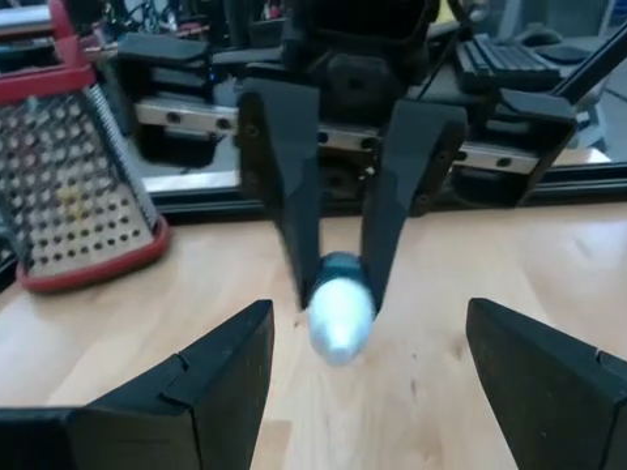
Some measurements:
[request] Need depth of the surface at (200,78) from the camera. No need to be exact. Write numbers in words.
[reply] seven inches
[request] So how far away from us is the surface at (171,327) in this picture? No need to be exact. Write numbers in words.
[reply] fifteen inches
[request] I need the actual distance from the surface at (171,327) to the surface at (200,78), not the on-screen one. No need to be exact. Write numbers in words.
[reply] ten inches
